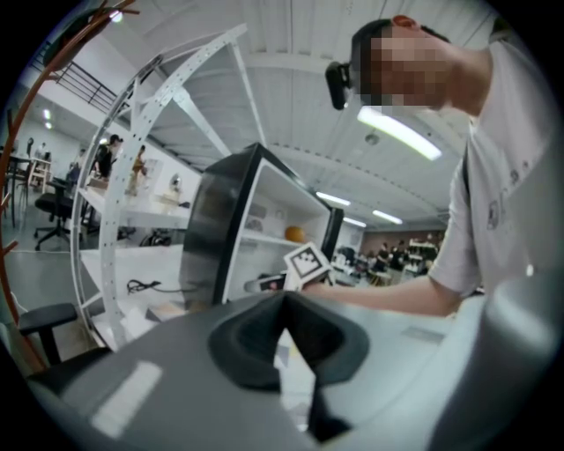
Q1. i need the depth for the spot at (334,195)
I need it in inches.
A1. 160.7in

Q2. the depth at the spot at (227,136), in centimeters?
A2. 110.7cm

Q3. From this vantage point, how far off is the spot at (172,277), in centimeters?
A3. 52.4cm

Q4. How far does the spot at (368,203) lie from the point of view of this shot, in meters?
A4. 3.962m

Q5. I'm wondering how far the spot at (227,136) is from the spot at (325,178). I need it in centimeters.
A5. 294.1cm

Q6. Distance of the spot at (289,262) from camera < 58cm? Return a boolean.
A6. True

